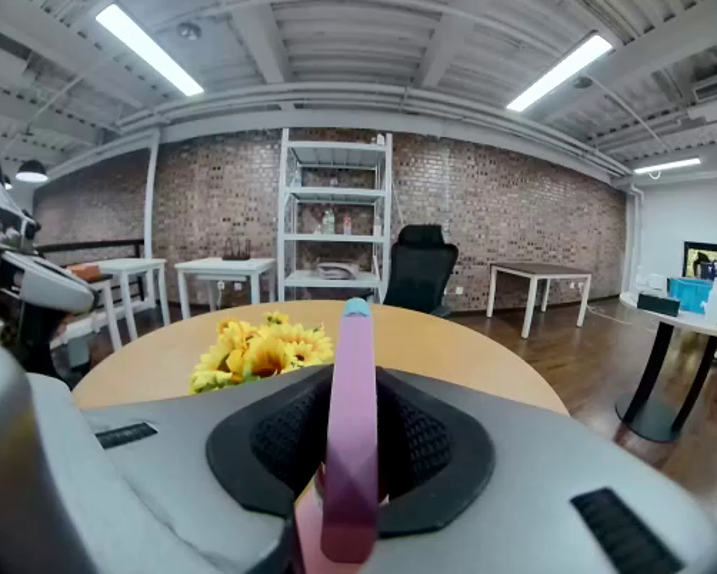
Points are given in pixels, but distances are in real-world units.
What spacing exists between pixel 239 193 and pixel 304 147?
1.293 m

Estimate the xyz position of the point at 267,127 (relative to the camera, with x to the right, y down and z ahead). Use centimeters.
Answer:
(-120.2, -203.7, 222.0)

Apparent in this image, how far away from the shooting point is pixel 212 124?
2152mm

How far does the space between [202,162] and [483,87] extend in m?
4.014

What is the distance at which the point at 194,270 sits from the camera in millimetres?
1751

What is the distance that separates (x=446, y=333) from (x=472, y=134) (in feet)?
9.983

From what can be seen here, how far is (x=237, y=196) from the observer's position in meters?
2.468

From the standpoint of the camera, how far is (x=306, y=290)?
2.734 meters

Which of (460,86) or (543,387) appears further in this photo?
(460,86)

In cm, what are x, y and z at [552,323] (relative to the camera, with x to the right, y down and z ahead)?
(261.6, 58.3, 237.7)

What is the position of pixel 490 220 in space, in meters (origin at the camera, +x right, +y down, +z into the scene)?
(1.849, -0.880, 2.627)

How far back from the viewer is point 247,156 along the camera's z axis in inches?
92.70

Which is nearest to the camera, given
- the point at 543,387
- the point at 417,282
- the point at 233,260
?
the point at 543,387

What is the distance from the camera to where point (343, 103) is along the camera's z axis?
1.956 metres

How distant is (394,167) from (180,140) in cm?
319.2

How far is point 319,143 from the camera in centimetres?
173.5

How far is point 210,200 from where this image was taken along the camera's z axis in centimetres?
245.6

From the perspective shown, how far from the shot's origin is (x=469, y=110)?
1941 mm

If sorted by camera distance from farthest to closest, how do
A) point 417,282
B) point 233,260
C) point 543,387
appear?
point 233,260, point 417,282, point 543,387

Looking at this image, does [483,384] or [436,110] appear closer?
[483,384]

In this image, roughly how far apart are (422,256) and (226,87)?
3.282 metres

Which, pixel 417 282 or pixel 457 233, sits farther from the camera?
pixel 457 233

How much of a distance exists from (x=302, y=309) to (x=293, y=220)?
1.925m
